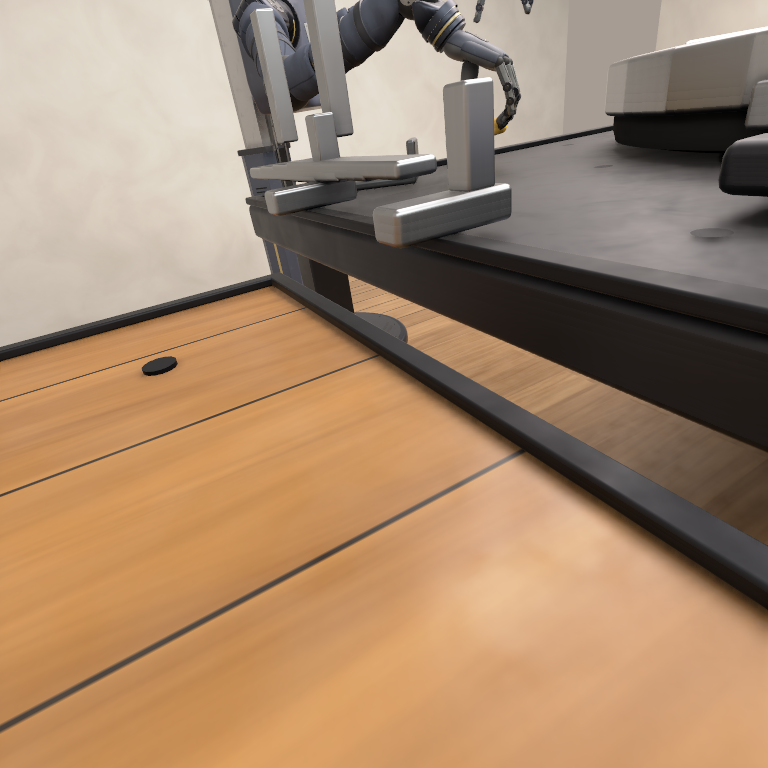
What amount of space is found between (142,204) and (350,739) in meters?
3.552

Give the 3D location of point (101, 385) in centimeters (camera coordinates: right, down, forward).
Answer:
(-17.9, 0.1, 29.9)

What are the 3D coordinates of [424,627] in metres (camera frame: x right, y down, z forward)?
(0.011, 0.067, 0.130)

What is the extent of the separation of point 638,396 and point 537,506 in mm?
148

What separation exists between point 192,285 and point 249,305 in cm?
329.5

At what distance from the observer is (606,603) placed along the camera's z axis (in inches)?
5.06

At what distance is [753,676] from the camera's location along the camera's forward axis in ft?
0.356

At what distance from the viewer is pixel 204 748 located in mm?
111

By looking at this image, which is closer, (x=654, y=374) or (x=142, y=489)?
(x=142, y=489)

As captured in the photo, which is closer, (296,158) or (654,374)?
(654,374)

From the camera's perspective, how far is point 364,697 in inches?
4.56

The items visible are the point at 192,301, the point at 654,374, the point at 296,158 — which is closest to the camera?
the point at 654,374

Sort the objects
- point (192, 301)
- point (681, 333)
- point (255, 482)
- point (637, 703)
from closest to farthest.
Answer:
point (637, 703) < point (255, 482) < point (681, 333) < point (192, 301)

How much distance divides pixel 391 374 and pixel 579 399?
1.557 metres

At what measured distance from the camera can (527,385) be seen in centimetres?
178.4

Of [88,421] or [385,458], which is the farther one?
[88,421]

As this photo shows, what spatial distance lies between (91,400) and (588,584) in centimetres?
28.0

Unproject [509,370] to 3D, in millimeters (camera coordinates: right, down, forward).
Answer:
(507, -55, 1901)

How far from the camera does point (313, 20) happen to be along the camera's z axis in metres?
0.562

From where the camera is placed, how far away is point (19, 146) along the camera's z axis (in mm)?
2656

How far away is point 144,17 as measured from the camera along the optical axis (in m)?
2.718

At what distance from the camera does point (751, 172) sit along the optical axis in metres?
0.344

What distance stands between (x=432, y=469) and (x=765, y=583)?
104mm
